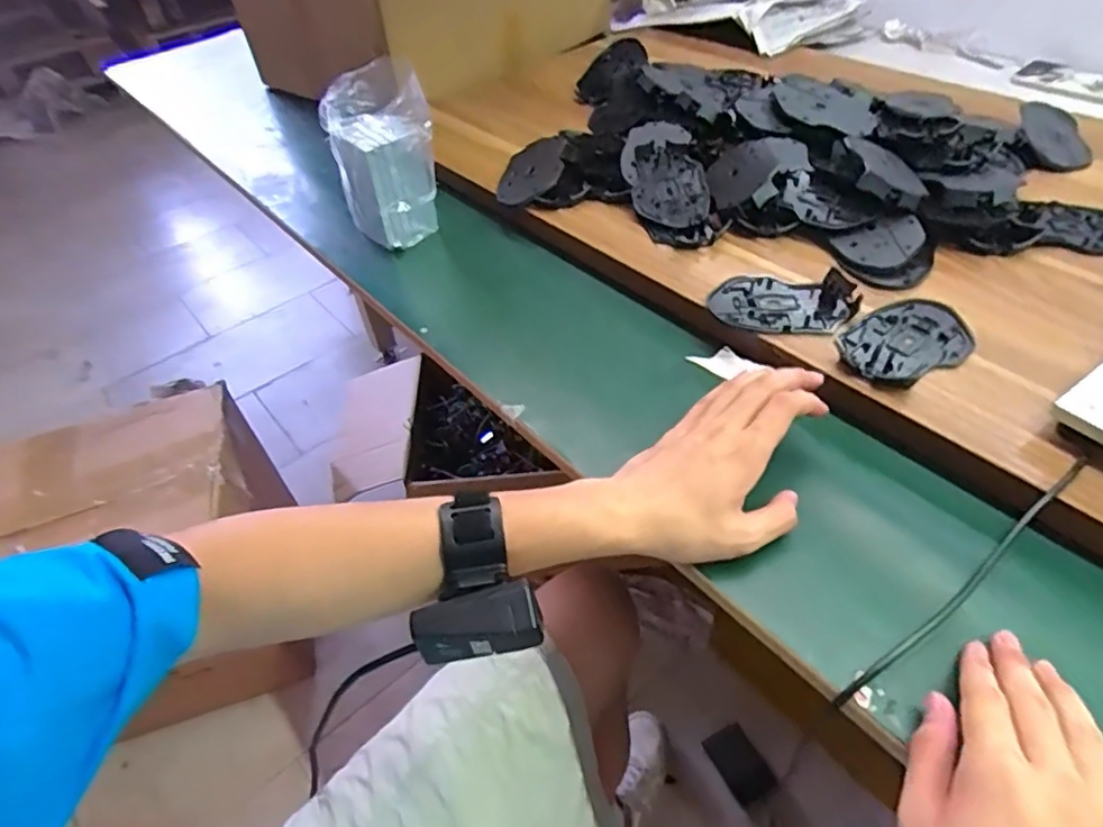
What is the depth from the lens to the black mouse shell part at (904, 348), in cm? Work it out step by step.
Edges: (846, 366), (963, 320)
Physical span across the line of sight ≈ 9.6 cm
Span in the image = sqrt((963 - 846)^2 + (366 - 320)^2) = 126 px
Focal length ≈ 640 px
Depth = focal length * physical span / span in the image = 640 * 9.6 / 126 = 48.8 cm
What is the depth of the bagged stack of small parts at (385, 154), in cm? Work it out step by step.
Edges: (359, 68), (416, 245)
Physical span across the line of sight ≈ 18.7 cm
Span in the image = sqrt((416 - 359)^2 + (245 - 68)^2) = 186 px
Depth = focal length * physical span / span in the image = 640 * 18.7 / 186 = 64.3 cm
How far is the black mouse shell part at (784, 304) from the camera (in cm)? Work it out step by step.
Edges: (709, 312), (862, 297)
Physical span across the line of sight ≈ 12.6 cm
Span in the image = sqrt((862 - 709)^2 + (312 - 297)^2) = 154 px
Depth = focal length * physical span / span in the image = 640 * 12.6 / 154 = 52.4 cm
